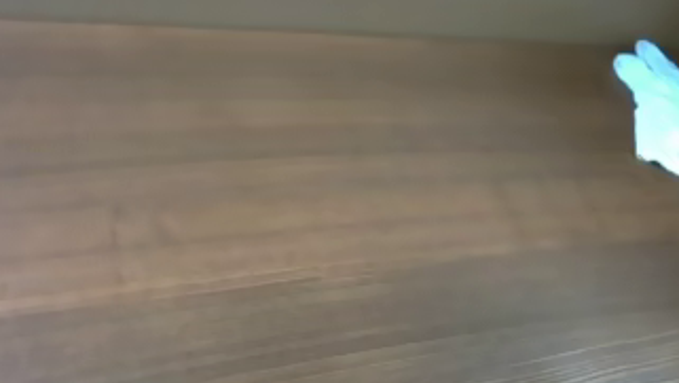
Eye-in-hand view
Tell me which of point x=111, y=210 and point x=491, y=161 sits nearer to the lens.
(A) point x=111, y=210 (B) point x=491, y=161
(A)
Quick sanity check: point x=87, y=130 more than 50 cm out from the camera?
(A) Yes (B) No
(A)
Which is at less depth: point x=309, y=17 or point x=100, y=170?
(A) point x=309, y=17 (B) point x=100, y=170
(B)
